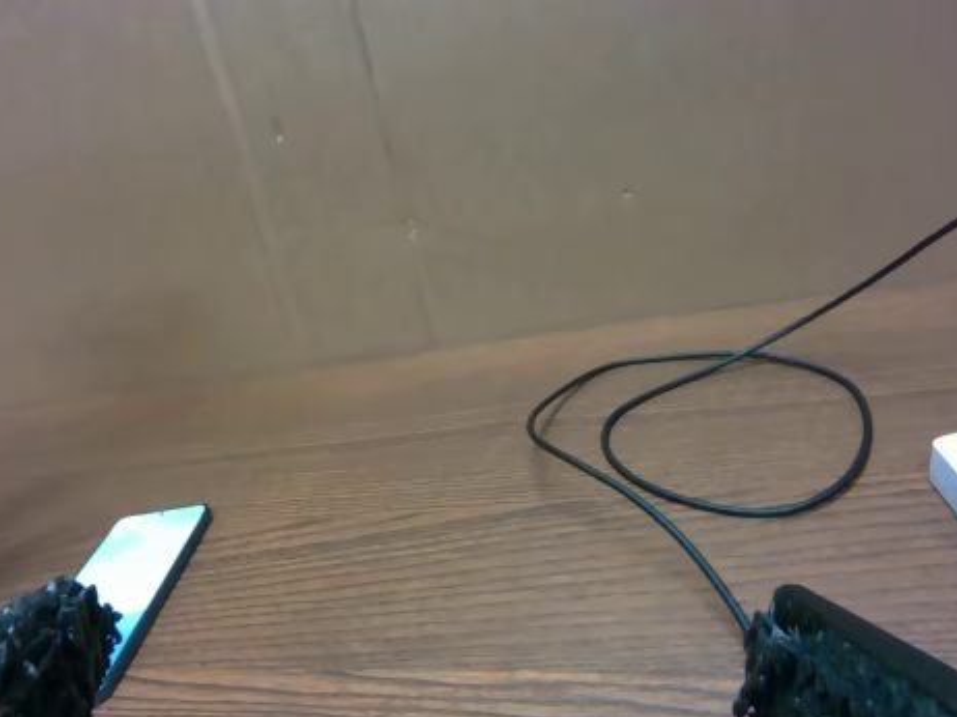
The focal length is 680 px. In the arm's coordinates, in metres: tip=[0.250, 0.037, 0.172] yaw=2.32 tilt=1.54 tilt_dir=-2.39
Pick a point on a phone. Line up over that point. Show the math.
Phone: at (139, 560)
Where the gripper would land: below the image
Offset right in the image ≈ -0.240 m
Offset up in the image ≈ 0.262 m
Image right, in the arm's axes = (cos(yaw), sin(yaw)) = (cos(2.32), sin(2.32)) = (-0.681, 0.732)
Image up, in the arm's axes = (-sin(yaw), cos(yaw)) = (-0.732, -0.681)
Move = offset right × image right + offset up × image up = -0.240 × (-0.681, 0.732) + 0.262 × (-0.732, -0.681) = (-0.028, -0.354) m
New position = tip + move = (0.250, 0.037) + (-0.028, -0.354) = (0.222, -0.317) m
Length of the move = √((-0.028)² + (-0.354)²) = 0.355 m
Lined up already (within 0.02 m)? 0.355 ≥ 0.02, so no
